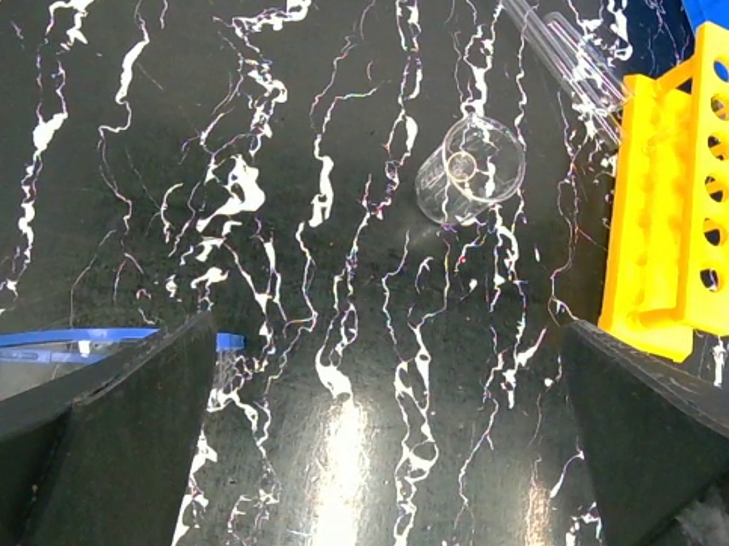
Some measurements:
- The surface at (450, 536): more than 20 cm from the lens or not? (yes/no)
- Yes.
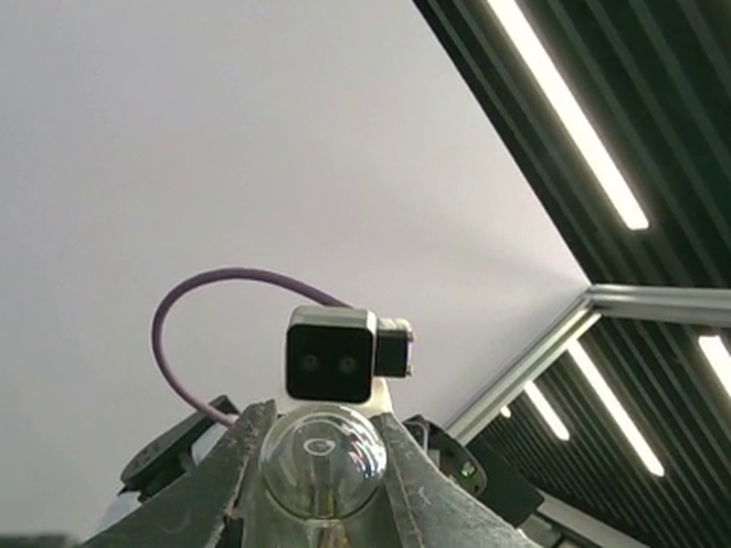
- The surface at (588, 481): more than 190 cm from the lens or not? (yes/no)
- Yes.
